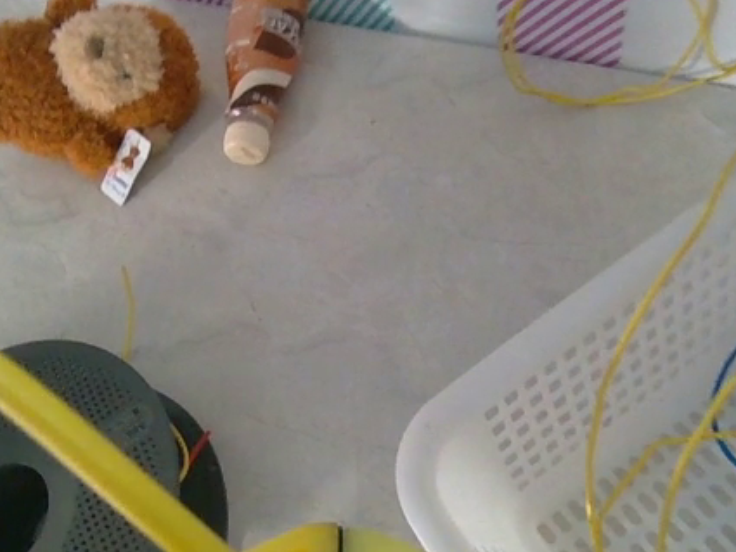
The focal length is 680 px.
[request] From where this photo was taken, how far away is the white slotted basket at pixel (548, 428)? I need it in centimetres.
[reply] 31.3cm
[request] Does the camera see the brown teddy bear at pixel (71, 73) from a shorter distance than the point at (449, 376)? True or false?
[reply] false
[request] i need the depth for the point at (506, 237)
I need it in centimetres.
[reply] 42.9cm
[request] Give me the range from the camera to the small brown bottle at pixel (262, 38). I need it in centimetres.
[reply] 50.3cm
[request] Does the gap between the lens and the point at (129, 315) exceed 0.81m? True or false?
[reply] false
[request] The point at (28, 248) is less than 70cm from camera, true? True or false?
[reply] true
